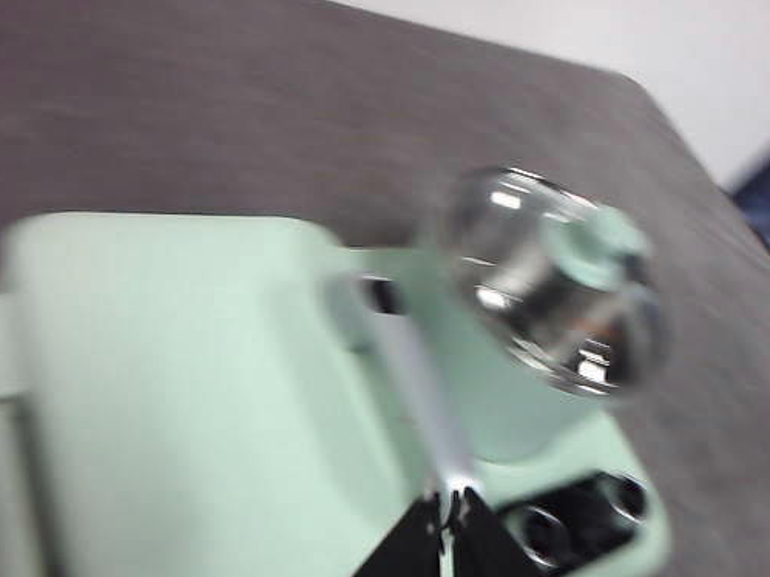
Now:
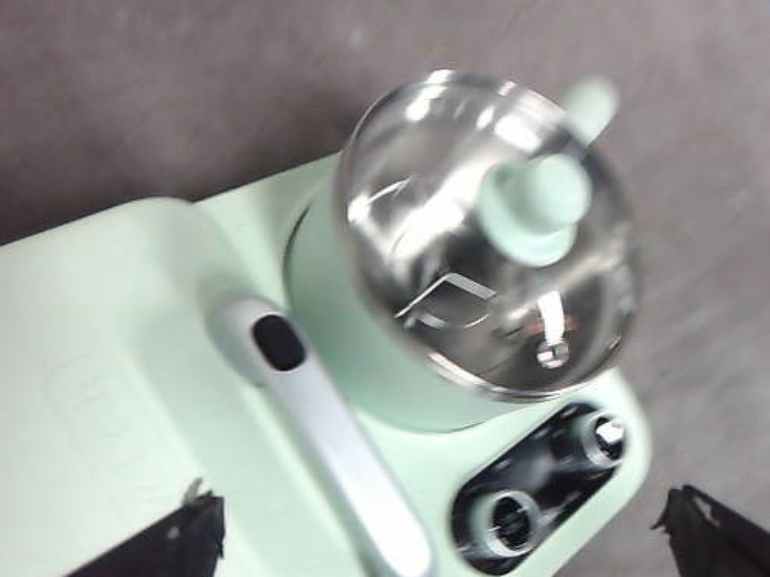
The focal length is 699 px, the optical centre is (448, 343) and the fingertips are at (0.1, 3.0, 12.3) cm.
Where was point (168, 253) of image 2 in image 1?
[299, 250]
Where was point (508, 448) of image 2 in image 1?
[545, 492]
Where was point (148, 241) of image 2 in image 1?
[285, 239]
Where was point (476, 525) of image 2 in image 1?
[512, 532]
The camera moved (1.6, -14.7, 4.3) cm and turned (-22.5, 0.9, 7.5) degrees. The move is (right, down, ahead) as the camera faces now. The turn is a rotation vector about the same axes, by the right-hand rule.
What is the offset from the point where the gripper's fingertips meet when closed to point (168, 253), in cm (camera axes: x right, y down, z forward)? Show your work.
Match in image 1: (299, 250)
Lens distortion: small
Without the rotation = (299, 250) rotated by (22.5, -0.9, -7.5) degrees = (234, -36)
Disparity in y = -36 - 253 = -289 px
Pixels from centre = -36 - 343 = -379 px
Depth = (focal length * move down - pixels from centre * move ahead) / disparity = (699 * (-14.7) - (-379) * 4.3) / (-289) = (-10275.3 - (-1629.7)) / (-289) = -8645.6 / (-289) = 29.9 cm
Right of the camera = (x - centre x) * depth / focal length = (168 - 448) * 29.9 / 699 = -12.0 cm
Down from the camera = (y - centre y) * depth / focal length = (253 - 343) * 29.9 / 699 = -3.8 cm
From the fingertips = (right, down, depth) - fingertips = (-12.0, -3.8, 29.9) - (0.1, 3.0, 12.3) = (-12.1, -6.8, 17.6) cm
Between the fingers? no
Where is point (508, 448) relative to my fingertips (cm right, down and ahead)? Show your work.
Match in image 1: (545, 492)
Lens distortion: small
Without the rotation = (545, 492) rotated by (22.5, -0.9, -7.5) degrees = (534, 201)
Disparity in y = 201 - 448 = -247 px
Pixels from centre = 201 - 343 = -142 px
Depth = (focal length * move down - pixels from centre * move ahead) / disparity = (699 * (-14.7) - (-142) * 4.3) / (-247) = (-10275.3 - (-610.6)) / (-247) = -9664.7 / (-247) = 39.1 cm
Right of the camera = (x - centre x) * depth / focal length = (508 - 448) * 39.1 / 699 = 3.4 cm
Down from the camera = (y - centre y) * depth / focal length = (448 - 343) * 39.1 / 699 = 5.9 cm
From the fingertips = (right, down, depth) - fingertips = (3.4, 5.9, 39.1) - (0.1, 3.0, 12.3) = (3.3, 2.9, 26.8) cm
Between the fingers? no
